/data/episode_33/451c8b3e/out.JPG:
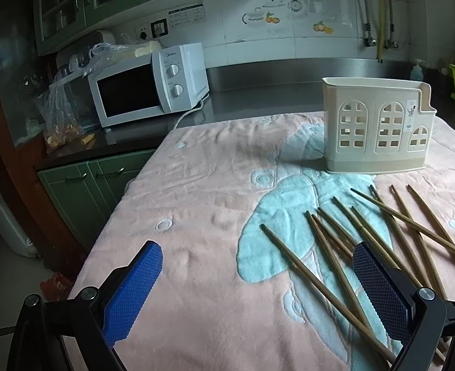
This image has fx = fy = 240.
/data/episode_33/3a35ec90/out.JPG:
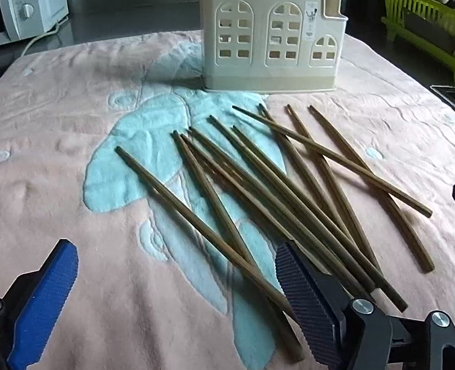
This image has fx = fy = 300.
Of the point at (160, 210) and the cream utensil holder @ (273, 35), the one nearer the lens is the point at (160, 210).
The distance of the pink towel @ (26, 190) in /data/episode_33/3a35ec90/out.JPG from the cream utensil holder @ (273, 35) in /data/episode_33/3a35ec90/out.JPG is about 31.7 centimeters.
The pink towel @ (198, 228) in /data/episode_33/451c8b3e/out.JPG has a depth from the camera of 30.4 centimeters.
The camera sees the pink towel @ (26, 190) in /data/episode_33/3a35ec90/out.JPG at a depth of 22.8 centimeters.
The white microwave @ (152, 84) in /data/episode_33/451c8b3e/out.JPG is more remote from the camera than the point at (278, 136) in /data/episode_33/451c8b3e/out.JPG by 27.6 centimeters.
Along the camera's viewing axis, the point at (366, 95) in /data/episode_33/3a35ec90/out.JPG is 39.4 centimeters out.
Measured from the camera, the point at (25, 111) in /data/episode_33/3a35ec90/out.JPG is 32.5 centimeters away.
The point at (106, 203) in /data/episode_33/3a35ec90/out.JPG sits 22.9 centimeters from the camera.
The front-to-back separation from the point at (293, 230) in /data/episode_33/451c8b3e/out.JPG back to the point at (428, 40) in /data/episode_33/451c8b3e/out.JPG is 36.8 centimeters.
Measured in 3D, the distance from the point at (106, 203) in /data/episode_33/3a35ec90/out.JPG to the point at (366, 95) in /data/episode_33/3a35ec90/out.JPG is 36.9 centimeters.
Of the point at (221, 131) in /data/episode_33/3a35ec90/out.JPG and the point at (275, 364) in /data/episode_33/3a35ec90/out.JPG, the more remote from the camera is the point at (221, 131) in /data/episode_33/3a35ec90/out.JPG.
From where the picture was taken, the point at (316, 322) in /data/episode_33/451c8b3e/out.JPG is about 17.4 centimeters away.
